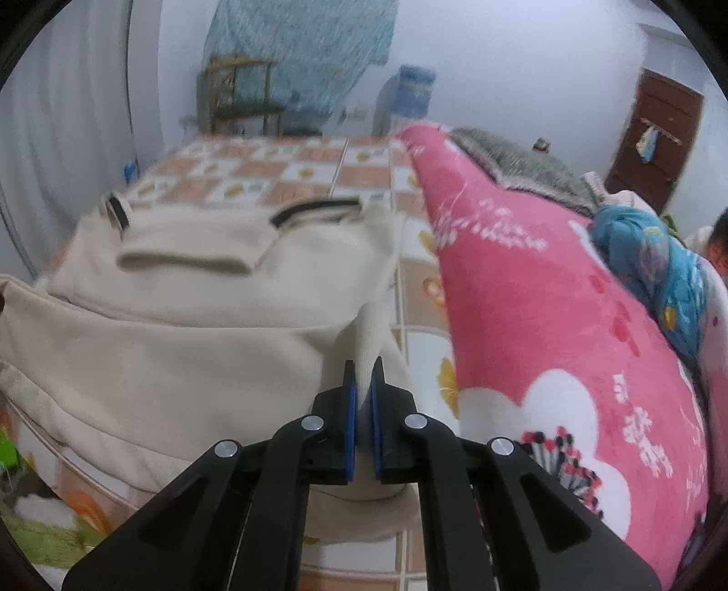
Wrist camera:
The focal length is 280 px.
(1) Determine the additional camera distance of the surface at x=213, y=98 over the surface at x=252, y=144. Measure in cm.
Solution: 77.9
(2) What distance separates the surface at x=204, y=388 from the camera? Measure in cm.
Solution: 15.4
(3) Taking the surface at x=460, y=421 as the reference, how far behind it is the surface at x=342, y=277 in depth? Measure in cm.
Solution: 6.9
